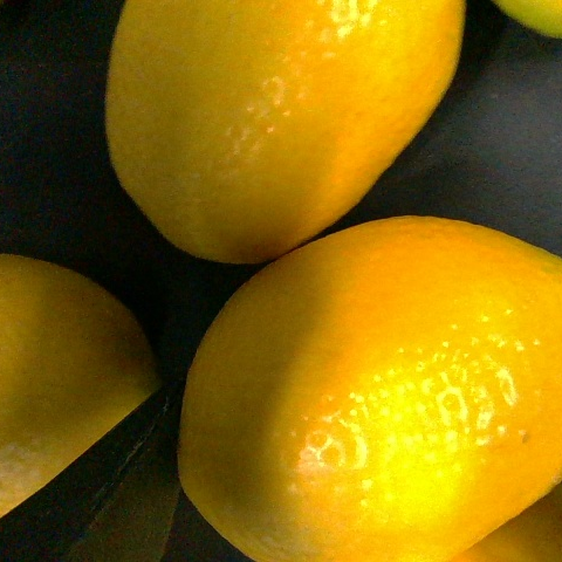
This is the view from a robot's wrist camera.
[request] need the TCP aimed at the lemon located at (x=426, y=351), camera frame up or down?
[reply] up
